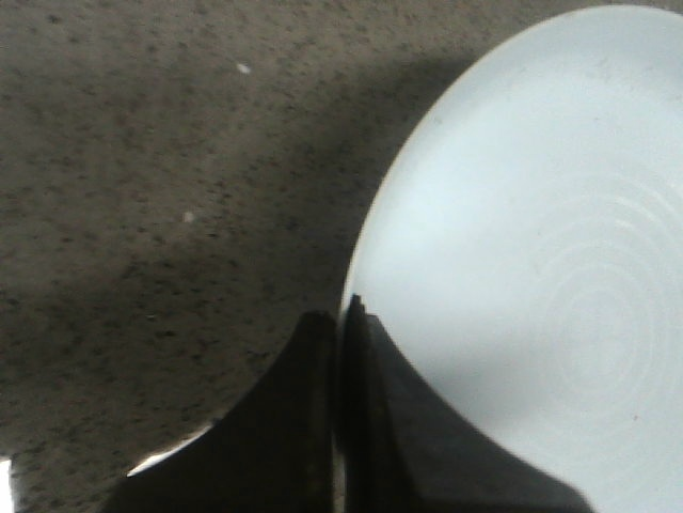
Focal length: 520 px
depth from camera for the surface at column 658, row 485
About 18.2 centimetres

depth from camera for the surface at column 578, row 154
About 17.2 centimetres

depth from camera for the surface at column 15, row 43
About 16.7 centimetres

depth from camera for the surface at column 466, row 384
About 16.3 centimetres

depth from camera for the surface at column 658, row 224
About 18.3 centimetres

